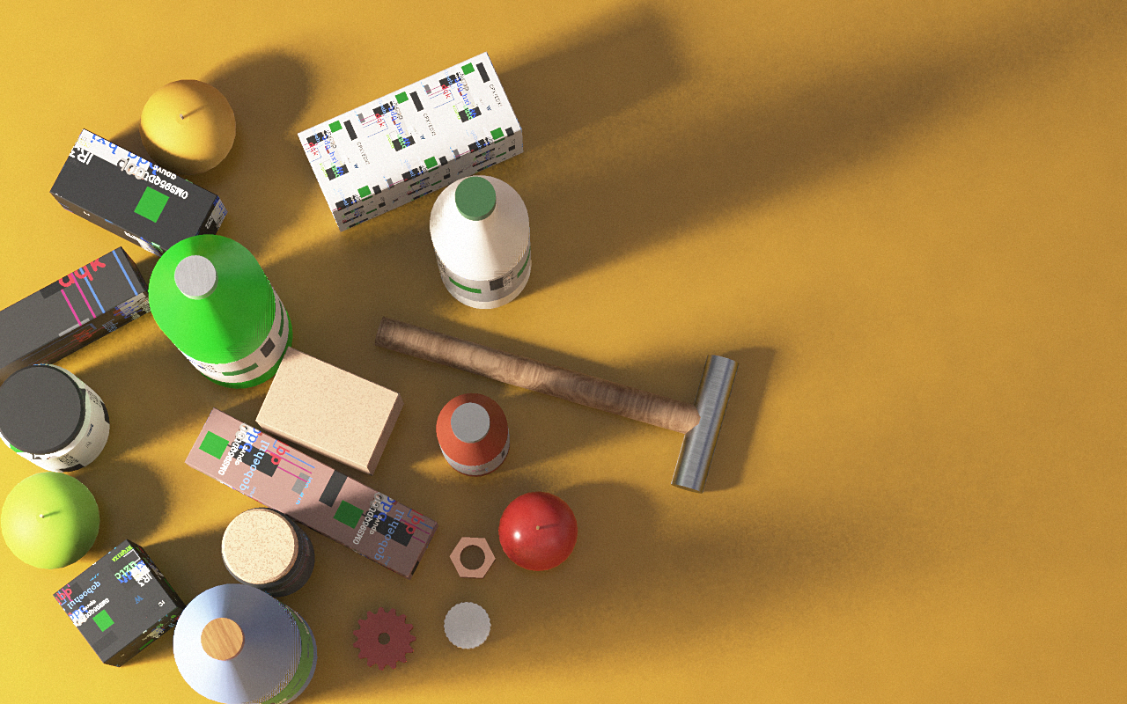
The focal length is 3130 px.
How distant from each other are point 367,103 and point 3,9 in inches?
13.33

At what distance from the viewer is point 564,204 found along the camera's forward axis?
2581 mm

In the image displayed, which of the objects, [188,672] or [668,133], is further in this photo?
[668,133]

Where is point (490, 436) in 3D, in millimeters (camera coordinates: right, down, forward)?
(-56, 65, 2428)

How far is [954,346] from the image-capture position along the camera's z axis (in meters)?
2.565

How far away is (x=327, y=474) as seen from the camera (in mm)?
2513

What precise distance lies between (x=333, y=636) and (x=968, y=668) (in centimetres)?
51.5

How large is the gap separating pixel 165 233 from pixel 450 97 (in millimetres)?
252

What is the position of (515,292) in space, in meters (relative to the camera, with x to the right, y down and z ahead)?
(-0.039, -0.048, 2.546)

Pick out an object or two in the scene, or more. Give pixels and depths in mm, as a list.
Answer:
- bottle (244, 647): 2241 mm
- nut (465, 545): 2526 mm

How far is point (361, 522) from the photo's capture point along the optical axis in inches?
98.72

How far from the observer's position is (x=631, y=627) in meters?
2.534

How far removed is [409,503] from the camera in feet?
8.359

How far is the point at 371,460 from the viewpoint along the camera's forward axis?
8.183 feet

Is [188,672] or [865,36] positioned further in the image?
[865,36]

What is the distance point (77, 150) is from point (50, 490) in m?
0.274

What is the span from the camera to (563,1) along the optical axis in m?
2.604
